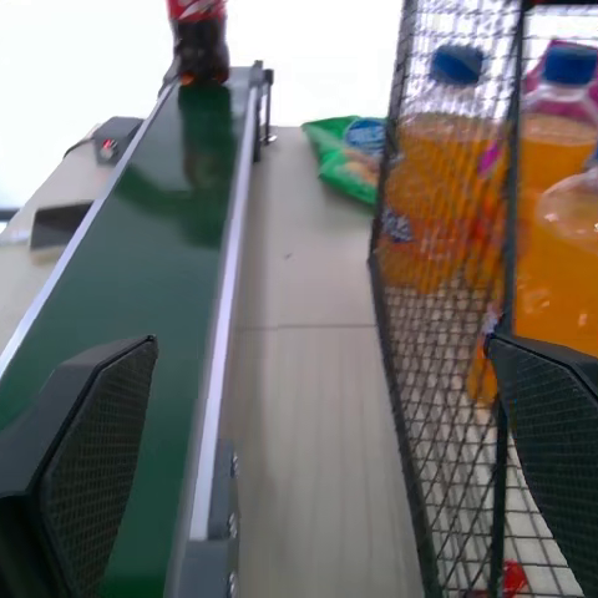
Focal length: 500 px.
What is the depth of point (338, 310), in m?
0.352
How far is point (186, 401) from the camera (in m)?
0.197
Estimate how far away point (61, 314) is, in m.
0.238
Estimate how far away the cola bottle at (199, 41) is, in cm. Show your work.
Real size ≈ 5.2 cm
Edges: (175, 43), (225, 40)
Size in the image = √((225 − 175)² + (43 − 40)²) = 50 px
Distance from the camera = focal length × real size / size in the image = 500 × 5.2 / 50 = 52.0 cm
